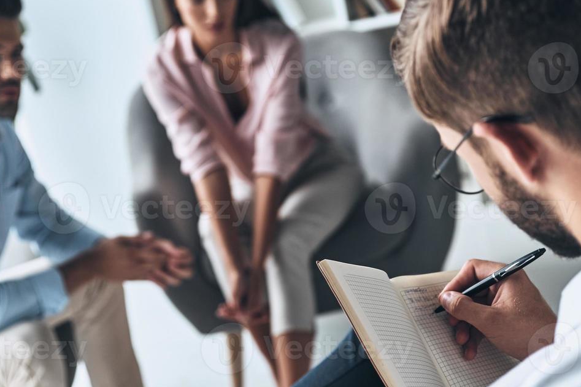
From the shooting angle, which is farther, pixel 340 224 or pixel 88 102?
pixel 88 102

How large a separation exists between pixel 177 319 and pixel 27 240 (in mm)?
923

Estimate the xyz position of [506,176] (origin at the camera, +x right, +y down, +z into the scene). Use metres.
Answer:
(0.17, -0.01, 0.61)

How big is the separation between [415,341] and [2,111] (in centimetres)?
114

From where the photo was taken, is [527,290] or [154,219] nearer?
[527,290]

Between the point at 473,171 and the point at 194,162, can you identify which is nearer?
the point at 473,171

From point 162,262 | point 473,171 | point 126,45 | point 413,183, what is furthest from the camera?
point 126,45

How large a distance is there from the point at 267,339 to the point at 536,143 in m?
1.45

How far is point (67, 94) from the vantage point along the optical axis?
2.63m

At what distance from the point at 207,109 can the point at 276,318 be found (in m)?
0.57

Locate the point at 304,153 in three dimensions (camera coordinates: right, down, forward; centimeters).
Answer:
(4, -10, 204)

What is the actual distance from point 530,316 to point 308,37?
1572 mm

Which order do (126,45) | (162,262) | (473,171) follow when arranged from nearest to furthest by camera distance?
1. (473,171)
2. (162,262)
3. (126,45)

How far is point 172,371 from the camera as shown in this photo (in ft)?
7.43

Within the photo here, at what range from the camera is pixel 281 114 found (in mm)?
1985

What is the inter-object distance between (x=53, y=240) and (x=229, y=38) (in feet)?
2.28

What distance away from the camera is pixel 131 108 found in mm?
2071

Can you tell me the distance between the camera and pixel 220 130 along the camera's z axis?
2.05 m

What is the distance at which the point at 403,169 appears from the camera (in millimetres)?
2006

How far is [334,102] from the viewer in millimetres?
2240

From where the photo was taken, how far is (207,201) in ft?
6.38

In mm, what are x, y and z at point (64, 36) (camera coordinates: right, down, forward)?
(-737, -511, 2588)

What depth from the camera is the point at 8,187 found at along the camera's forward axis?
1630 millimetres
